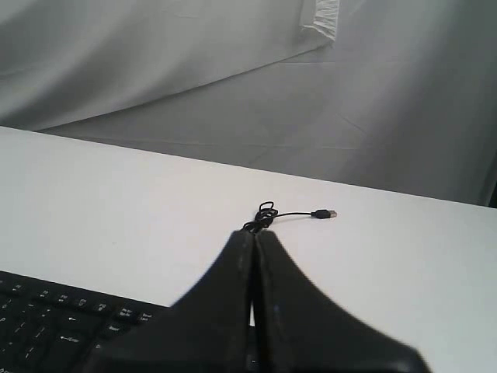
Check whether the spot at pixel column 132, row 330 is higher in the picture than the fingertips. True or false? False.
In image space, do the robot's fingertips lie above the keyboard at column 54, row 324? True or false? True.
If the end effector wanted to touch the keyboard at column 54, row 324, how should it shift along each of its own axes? The gripper should go 16.3 centimetres left, 16.1 centimetres down and 16.1 centimetres forward.
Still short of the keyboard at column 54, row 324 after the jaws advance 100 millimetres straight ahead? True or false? True
